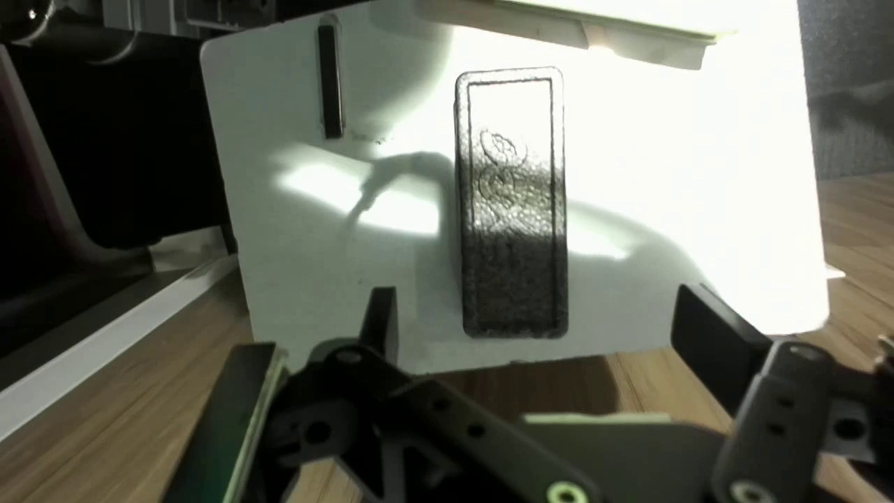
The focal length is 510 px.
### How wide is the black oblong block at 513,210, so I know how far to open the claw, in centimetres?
Approximately 5.2 cm.

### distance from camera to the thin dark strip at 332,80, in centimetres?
The depth is 27.5 cm.

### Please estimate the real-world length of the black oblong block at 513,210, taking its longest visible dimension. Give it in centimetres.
Around 13.1 cm long.

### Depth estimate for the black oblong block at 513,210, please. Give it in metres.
Estimated at 0.252 m.

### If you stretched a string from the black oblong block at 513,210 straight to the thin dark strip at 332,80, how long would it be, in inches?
Just about 4.8 in.

